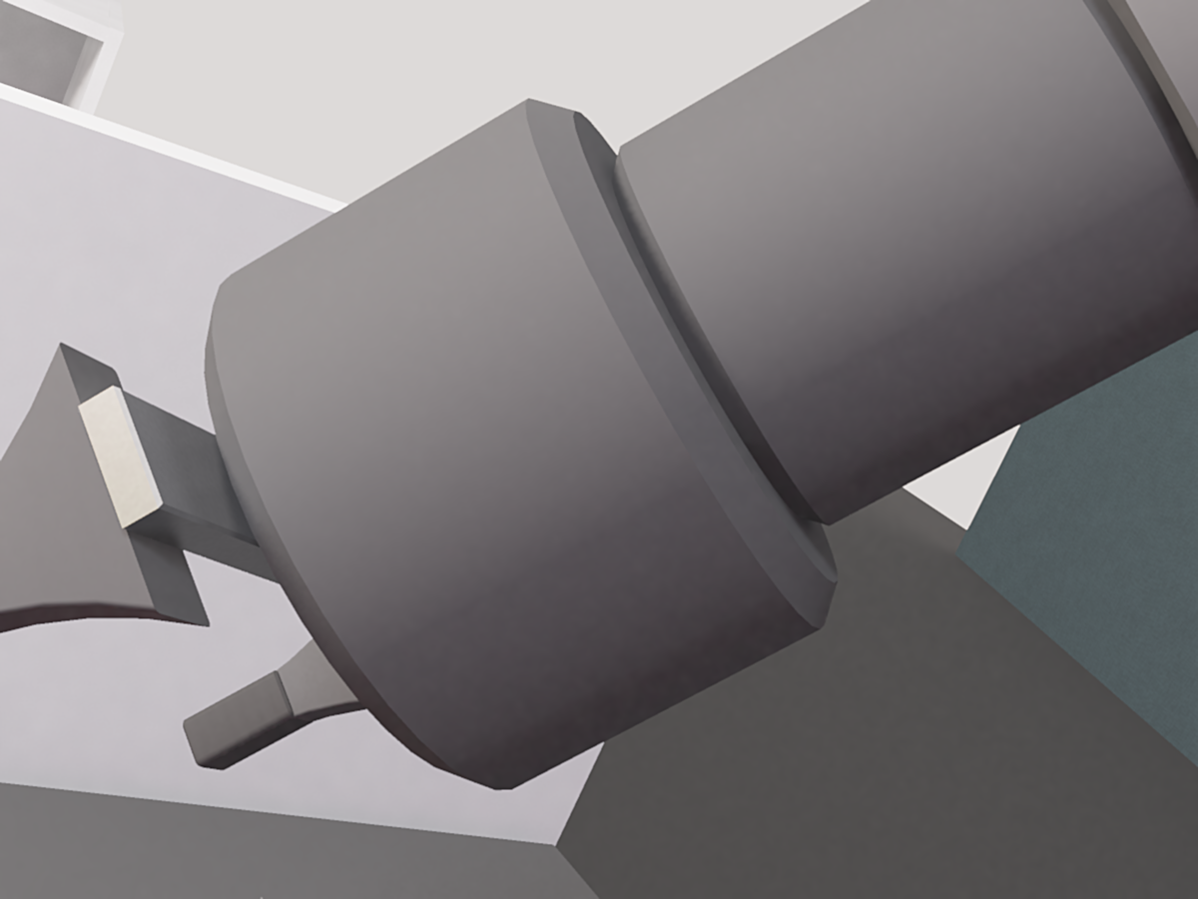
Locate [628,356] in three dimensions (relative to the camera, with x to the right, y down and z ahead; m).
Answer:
(0.004, -0.011, 0.222)

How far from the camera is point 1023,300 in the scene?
23.0 centimetres

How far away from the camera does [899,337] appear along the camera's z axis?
0.231 meters

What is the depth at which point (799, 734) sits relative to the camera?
300.1 cm

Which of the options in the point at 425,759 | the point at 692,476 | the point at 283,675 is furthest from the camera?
the point at 283,675

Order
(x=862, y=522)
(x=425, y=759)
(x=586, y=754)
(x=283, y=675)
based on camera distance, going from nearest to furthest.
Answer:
1. (x=425, y=759)
2. (x=283, y=675)
3. (x=586, y=754)
4. (x=862, y=522)

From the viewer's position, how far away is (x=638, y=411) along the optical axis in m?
0.223

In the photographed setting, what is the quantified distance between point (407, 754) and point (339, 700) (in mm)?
248

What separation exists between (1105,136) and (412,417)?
0.295ft

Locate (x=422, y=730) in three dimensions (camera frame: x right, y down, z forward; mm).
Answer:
(-23, 36, 239)

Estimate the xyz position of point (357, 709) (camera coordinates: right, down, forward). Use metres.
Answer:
(-0.042, 0.045, 0.323)

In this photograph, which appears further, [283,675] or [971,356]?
[283,675]

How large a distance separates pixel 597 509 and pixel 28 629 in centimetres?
29.6

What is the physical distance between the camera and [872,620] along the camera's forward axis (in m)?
3.953

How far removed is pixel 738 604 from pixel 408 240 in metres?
0.062

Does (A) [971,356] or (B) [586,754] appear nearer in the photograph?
(A) [971,356]

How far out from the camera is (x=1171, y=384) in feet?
14.734

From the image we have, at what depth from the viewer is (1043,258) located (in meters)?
0.228

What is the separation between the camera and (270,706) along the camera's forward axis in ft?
1.049

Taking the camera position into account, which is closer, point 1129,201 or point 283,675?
point 1129,201

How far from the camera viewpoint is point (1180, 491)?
4.327 metres

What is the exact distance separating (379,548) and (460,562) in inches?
0.40

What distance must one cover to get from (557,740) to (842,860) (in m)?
2.390
